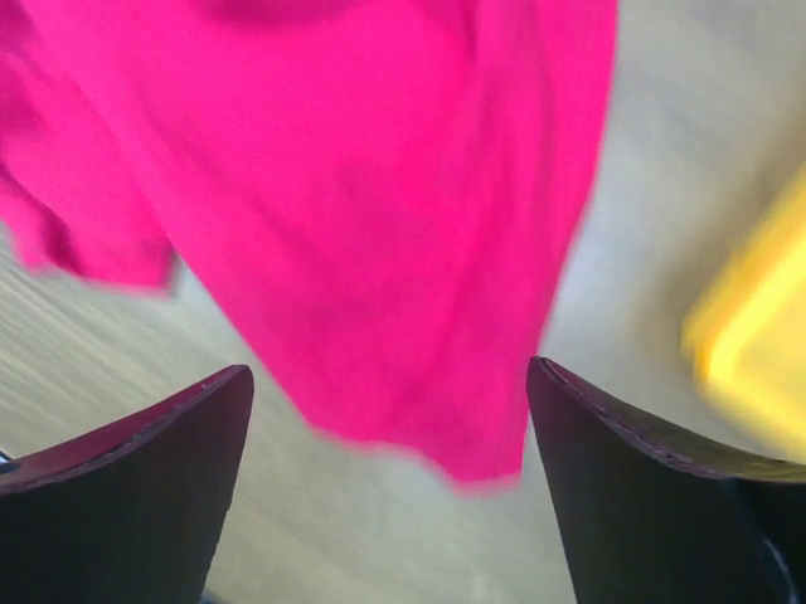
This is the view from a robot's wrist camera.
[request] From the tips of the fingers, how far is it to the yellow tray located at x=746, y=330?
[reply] 17.7 centimetres away.
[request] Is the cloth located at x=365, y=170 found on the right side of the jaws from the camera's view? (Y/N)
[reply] N.
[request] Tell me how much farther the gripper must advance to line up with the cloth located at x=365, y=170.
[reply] About 15.1 centimetres.
